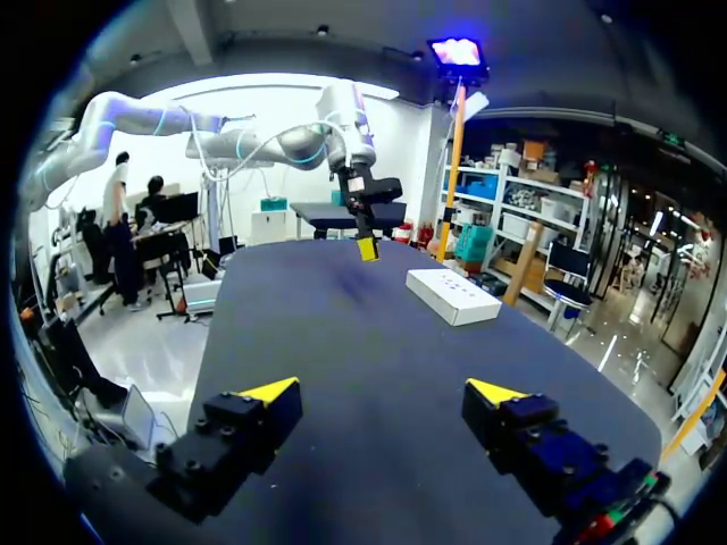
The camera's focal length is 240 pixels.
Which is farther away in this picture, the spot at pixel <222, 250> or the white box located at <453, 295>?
spot at pixel <222, 250>
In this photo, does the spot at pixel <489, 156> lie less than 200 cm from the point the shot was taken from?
no
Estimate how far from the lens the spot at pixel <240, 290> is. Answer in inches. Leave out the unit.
19.5
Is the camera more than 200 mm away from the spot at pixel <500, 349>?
yes
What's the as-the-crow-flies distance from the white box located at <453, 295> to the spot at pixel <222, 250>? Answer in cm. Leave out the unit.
201.8
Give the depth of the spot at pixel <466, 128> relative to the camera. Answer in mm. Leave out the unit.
3080
